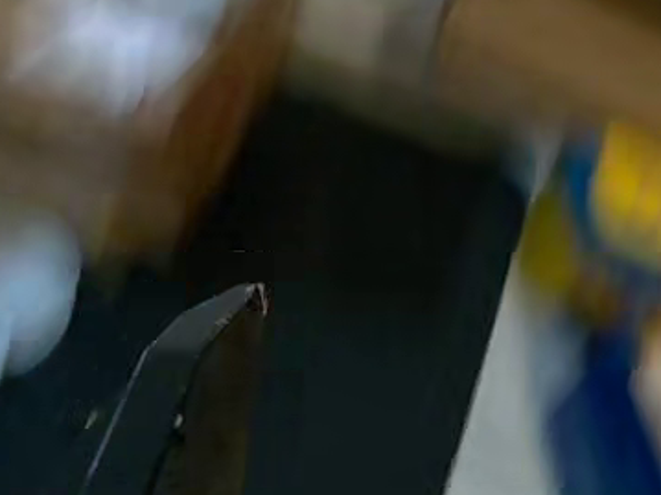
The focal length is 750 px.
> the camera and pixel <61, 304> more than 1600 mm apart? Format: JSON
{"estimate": false}
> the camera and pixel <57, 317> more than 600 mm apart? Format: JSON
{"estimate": true}
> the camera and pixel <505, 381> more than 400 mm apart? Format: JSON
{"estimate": true}
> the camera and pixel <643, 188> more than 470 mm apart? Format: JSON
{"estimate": true}
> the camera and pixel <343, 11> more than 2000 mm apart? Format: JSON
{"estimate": false}
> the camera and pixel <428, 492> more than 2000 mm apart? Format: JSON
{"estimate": false}
